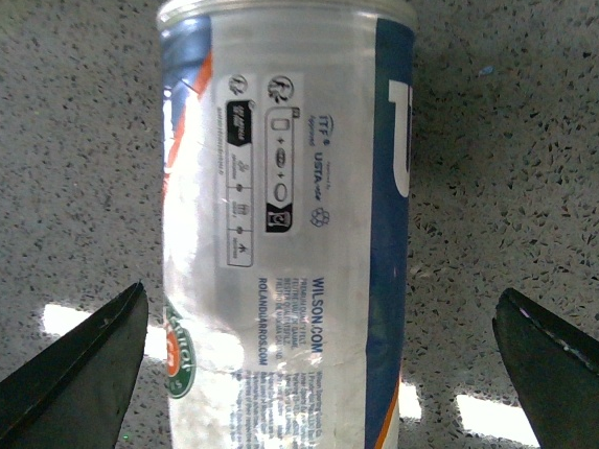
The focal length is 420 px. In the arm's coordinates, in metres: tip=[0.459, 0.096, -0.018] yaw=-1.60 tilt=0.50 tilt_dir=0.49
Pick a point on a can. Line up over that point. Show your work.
Can: at (289, 93)
Where the gripper would land: (311, 296)
Gap right in the picture ≈ -0.005 m
Gap up in the picture ≈ 0.047 m
Picture right, in the arm's axes = (cos(yaw), sin(yaw)) = (cos(-1.60), sin(-1.60)) = (-0.029, -1.000)
Picture up, in the arm's axes = (-sin(yaw), cos(yaw)) = (1.000, -0.029)
Move = gap right * picture right + gap up * picture up = -0.005 * (-0.029, -1.000) + 0.047 * (1.000, -0.029) = (0.047, 0.004) m
Target = tip + move = (0.459, 0.096) + (0.047, 0.004) = (0.506, 0.100) m
Length of the move = sqrt(0.047^2 + 0.004^2) = 0.047 m
Lined up before moving (within 0.02 m)? 0.047 >= 0.02, so no
